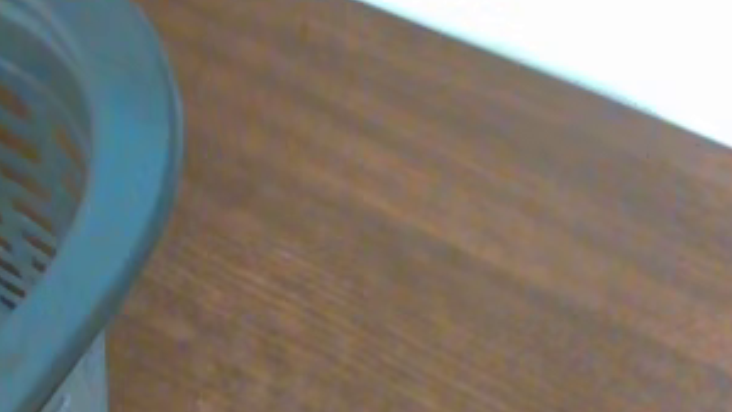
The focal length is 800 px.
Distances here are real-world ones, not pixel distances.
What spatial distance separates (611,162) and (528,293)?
114 millimetres

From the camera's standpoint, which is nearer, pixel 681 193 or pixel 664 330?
pixel 664 330

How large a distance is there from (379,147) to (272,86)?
0.085 metres

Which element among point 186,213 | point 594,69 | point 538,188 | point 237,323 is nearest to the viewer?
point 237,323

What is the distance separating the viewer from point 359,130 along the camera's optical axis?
1.757 feet

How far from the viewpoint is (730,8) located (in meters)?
0.501

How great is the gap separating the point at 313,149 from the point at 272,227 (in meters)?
0.064

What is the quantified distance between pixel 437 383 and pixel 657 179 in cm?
20.4

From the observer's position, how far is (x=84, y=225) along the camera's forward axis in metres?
0.157

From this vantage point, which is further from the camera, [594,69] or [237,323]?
[594,69]

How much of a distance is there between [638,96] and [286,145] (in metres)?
0.234

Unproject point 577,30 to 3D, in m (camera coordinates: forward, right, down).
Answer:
(0.553, 0.129, -0.110)

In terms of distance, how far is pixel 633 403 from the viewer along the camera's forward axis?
466 millimetres

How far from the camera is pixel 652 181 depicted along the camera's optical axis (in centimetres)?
54.5

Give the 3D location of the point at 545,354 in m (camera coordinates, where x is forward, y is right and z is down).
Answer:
(0.474, 0.100, 0.086)

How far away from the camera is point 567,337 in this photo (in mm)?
481

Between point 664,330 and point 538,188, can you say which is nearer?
point 664,330

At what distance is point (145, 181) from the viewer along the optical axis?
0.538 ft

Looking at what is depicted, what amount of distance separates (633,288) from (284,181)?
0.715 ft

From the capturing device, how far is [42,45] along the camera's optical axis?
193 millimetres

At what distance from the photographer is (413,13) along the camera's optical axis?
589mm

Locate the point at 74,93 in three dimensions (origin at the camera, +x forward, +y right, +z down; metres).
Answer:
(0.187, -0.071, -0.028)

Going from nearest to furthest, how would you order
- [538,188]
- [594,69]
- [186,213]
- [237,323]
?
[237,323], [186,213], [538,188], [594,69]
